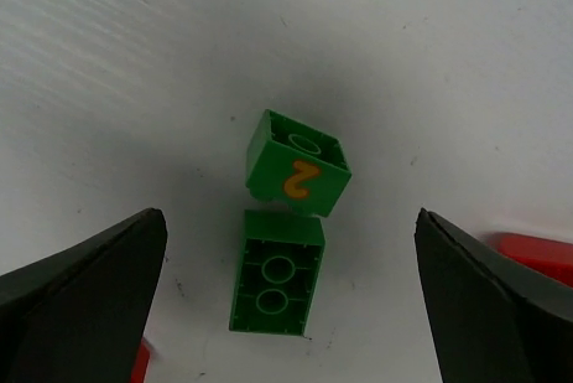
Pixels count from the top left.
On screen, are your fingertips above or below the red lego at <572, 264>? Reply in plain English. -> The fingertips appear above the red lego at <572, 264> in the 2D image.
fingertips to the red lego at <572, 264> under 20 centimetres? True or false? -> True
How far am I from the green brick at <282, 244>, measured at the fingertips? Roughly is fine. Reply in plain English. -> 5 centimetres.
